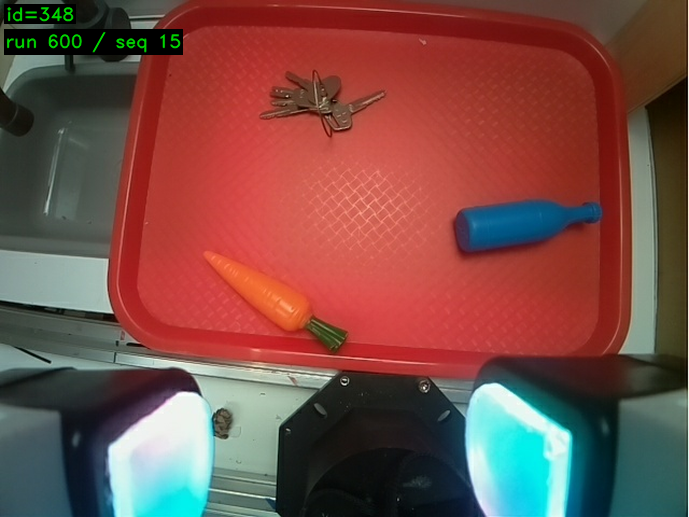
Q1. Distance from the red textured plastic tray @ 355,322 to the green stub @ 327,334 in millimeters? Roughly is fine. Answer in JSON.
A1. {"estimate_mm": 27}

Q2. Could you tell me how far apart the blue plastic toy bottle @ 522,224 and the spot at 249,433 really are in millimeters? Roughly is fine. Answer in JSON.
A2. {"estimate_mm": 269}

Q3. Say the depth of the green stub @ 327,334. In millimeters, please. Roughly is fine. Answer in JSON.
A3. {"estimate_mm": 272}

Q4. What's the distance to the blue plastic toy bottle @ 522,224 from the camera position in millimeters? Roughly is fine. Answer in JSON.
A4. {"estimate_mm": 257}

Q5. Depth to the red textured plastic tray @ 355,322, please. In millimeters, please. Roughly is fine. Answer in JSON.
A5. {"estimate_mm": 286}

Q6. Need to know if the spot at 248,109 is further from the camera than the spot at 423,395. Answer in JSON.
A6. {"estimate": true}

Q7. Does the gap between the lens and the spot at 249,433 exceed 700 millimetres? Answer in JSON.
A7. {"estimate": false}

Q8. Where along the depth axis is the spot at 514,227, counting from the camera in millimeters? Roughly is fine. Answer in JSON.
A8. {"estimate_mm": 257}

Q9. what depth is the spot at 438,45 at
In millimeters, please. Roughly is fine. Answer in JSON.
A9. {"estimate_mm": 301}

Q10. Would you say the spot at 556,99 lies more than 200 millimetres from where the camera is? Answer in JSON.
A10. {"estimate": true}

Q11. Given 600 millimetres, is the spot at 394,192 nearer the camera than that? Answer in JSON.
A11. {"estimate": true}

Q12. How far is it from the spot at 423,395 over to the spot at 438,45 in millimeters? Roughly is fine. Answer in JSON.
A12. {"estimate_mm": 294}

